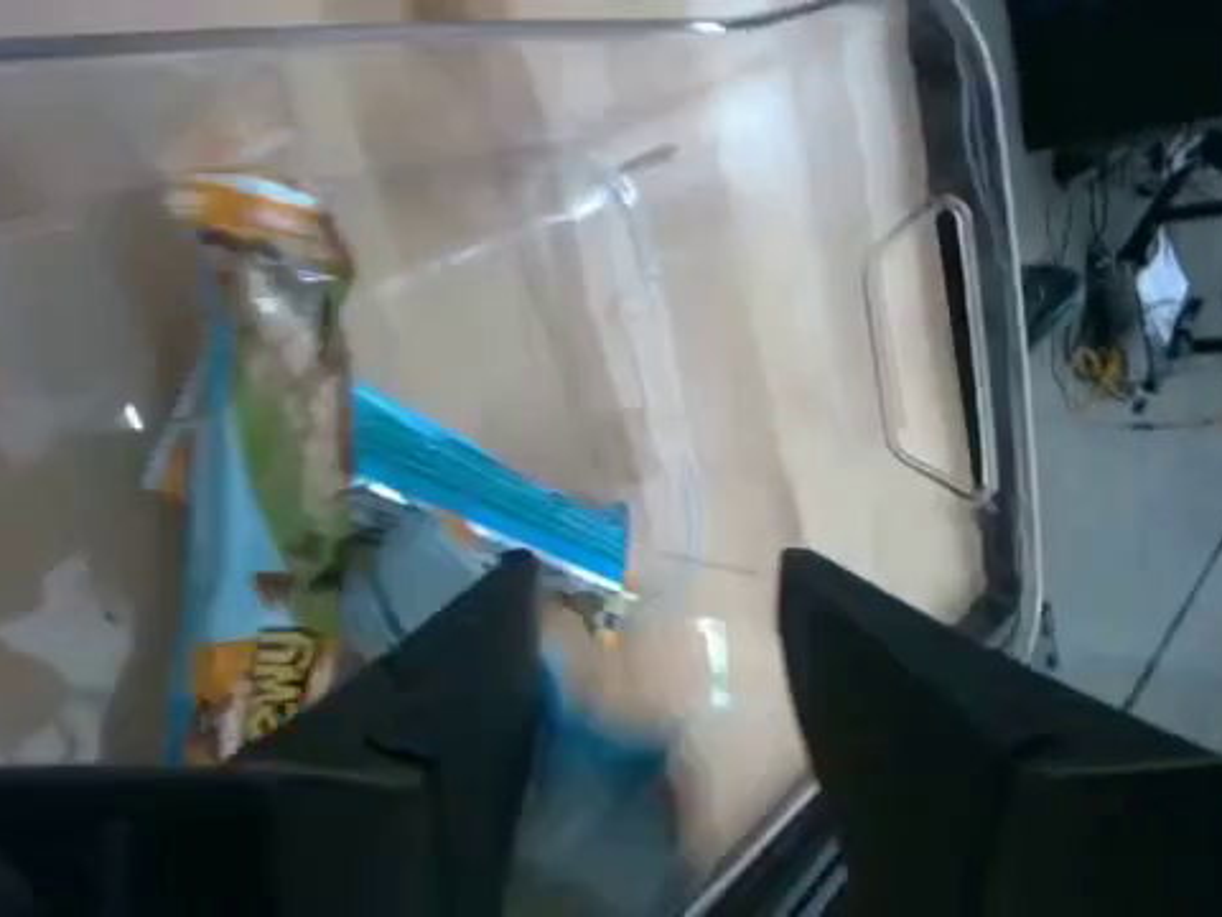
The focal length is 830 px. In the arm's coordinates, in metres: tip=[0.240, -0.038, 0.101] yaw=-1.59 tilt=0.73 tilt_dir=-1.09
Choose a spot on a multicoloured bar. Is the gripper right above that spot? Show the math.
Multicoloured bar: at (260, 485)
Where the gripper would land: (388, 525)
Offset right in the image ~ -0.028 m
Offset up in the image ~ 0.010 m
Image right, in the arm's axes = (cos(yaw), sin(yaw)) = (cos(-1.59), sin(-1.59)) = (-0.019, -1.000)
Image up, in the arm's axes = (-sin(yaw), cos(yaw)) = (1.000, -0.019)
Move = offset right * image right + offset up * image up = -0.028 * (-0.019, -1.000) + 0.010 * (1.000, -0.019) = (0.011, 0.028) m
Target = tip + move = (0.240, -0.038) + (0.011, 0.028) = (0.251, -0.010) m
Distance to move = sqrt(0.011**2 + 0.028**2) = 0.030 m
Lined up (within 0.02 m)? 0.030 >= 0.02, so no
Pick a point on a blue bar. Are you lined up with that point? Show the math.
Blue bar: at (490, 510)
Where the gripper would land: (388, 525)
Offset right in the image ~ 0.027 m
Offset up in the image ~ 0.002 m
Image right, in the arm's axes = (cos(yaw), sin(yaw)) = (cos(-1.59), sin(-1.59)) = (-0.019, -1.000)
Image up, in the arm's axes = (-sin(yaw), cos(yaw)) = (1.000, -0.019)
Move = offset right * image right + offset up * image up = 0.027 * (-0.019, -1.000) + 0.002 * (1.000, -0.019) = (0.001, -0.027) m
Target = tip + move = (0.240, -0.038) + (0.001, -0.027) = (0.241, -0.065) m
Distance to move = sqrt(0.001**2 + (-0.027)**2) = 0.027 m
Lined up (within 0.02 m)? 0.027 >= 0.02, so no
